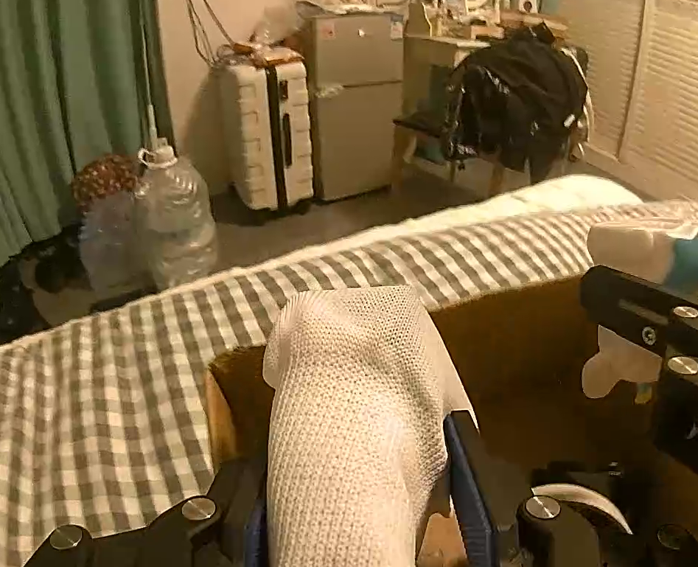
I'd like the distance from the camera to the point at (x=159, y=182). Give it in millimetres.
1303 millimetres

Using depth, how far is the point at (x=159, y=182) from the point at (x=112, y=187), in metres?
0.575 metres

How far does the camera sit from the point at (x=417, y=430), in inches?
3.8 inches

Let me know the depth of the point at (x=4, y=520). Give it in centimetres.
16.9 centimetres

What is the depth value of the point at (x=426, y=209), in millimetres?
1848 millimetres

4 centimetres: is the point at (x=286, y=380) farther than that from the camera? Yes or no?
Yes

